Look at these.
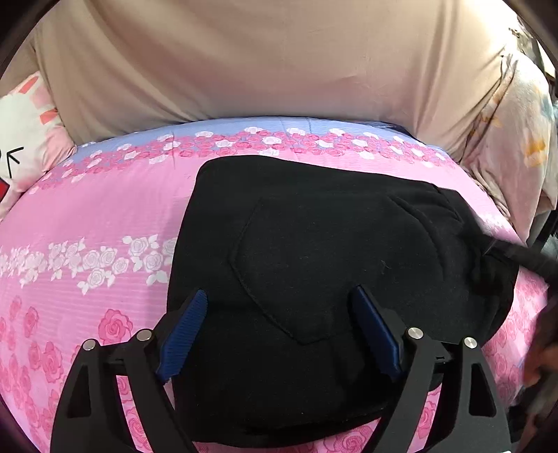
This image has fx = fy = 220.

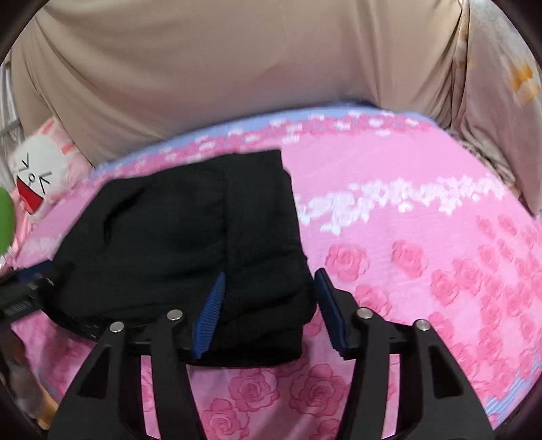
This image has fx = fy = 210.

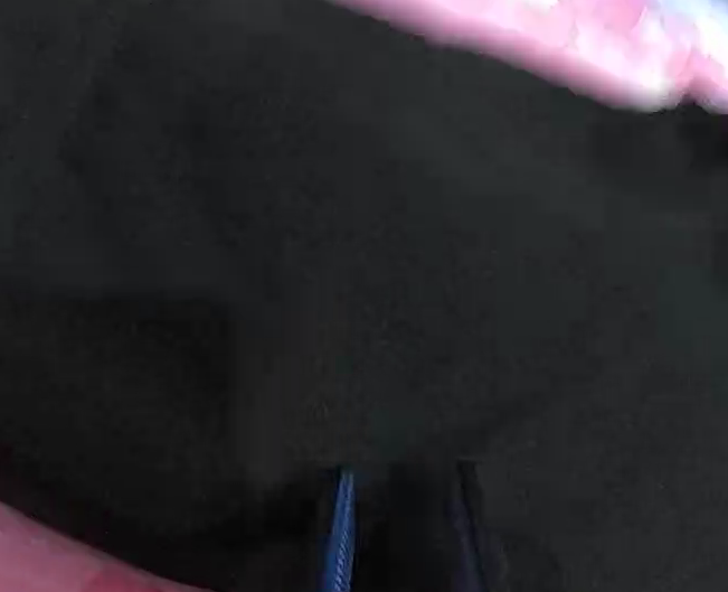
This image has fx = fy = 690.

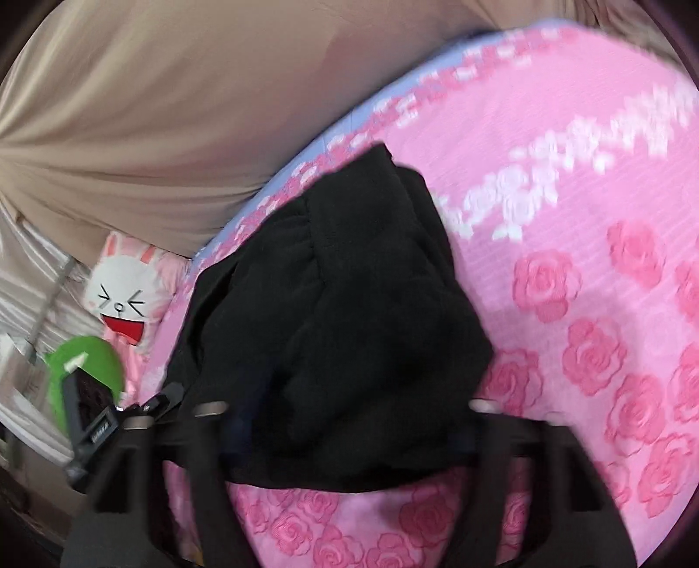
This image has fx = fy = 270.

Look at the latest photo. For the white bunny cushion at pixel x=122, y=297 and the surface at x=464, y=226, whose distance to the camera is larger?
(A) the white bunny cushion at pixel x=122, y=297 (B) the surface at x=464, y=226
A

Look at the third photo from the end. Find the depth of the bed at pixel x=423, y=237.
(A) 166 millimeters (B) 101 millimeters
A

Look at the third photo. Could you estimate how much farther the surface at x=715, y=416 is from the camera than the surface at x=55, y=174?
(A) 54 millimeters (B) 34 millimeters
B

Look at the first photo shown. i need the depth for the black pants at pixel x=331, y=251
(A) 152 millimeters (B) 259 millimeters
A

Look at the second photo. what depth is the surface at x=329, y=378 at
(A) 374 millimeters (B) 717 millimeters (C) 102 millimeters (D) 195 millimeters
C

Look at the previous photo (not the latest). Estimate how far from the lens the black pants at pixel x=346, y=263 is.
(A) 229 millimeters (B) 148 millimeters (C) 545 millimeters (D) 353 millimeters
B

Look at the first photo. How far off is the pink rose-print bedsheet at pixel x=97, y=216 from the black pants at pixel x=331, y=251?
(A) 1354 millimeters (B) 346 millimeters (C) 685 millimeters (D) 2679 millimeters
B

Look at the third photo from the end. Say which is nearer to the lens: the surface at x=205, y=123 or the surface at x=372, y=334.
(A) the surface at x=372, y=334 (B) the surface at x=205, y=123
A

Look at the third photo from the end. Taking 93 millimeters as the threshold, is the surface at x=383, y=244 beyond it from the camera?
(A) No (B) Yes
B

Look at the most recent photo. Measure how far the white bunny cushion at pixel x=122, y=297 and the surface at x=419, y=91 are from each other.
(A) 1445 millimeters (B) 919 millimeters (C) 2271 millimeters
B

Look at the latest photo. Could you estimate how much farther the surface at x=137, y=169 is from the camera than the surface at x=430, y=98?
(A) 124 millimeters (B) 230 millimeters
A

